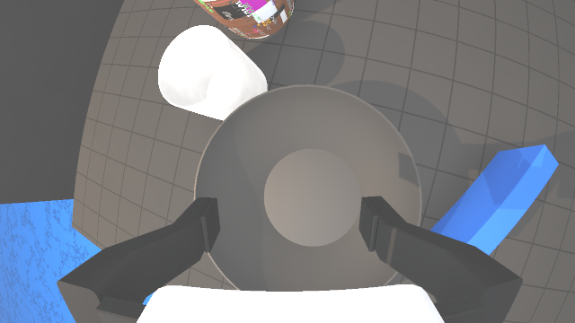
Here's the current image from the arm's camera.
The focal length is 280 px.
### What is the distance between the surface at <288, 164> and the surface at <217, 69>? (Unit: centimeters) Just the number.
12.5

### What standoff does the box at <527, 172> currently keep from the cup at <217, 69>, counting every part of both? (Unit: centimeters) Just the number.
19.5

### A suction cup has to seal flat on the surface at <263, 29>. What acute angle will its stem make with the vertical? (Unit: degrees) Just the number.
83

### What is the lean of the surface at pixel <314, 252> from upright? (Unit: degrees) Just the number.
51

